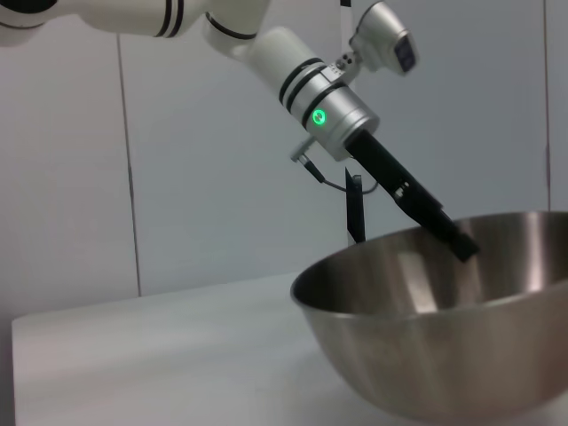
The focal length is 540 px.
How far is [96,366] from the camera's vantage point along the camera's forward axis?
1.815 feet

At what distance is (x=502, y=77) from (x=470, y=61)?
0.197 feet

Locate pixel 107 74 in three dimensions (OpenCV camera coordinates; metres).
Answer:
(-0.271, -0.207, 0.806)

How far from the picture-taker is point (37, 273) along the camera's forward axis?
0.78 m

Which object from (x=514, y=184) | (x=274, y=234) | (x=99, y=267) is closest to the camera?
(x=514, y=184)

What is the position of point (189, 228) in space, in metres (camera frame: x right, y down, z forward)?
(-0.165, 0.023, 0.884)

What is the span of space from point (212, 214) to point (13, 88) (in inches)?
13.44

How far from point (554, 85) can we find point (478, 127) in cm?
12.3

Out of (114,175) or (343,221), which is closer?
(114,175)

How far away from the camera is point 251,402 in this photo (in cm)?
45.0

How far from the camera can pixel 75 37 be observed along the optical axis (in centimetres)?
78.1

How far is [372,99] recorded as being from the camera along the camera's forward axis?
94.8 centimetres

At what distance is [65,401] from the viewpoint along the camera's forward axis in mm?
469

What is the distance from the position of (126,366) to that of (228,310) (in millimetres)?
219

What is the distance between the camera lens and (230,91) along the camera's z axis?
897 mm

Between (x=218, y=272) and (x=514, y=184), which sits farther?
(x=218, y=272)

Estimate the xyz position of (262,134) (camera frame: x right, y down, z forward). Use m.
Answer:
(-0.048, -0.138, 0.930)

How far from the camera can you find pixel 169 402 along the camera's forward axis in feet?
1.50

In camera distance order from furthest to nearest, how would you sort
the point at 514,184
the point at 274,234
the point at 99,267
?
the point at 274,234, the point at 99,267, the point at 514,184

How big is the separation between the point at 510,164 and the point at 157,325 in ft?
1.65

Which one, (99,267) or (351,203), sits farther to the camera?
(351,203)

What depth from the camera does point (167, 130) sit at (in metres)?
0.85

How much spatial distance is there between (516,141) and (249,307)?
419 mm
